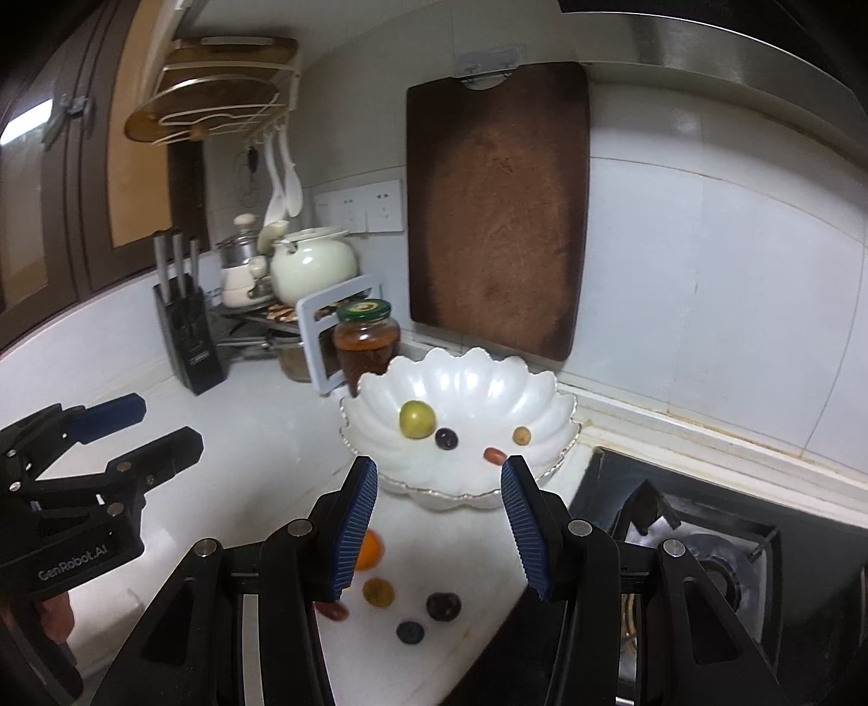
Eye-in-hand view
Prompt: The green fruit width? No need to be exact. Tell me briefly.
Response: roughly 2in

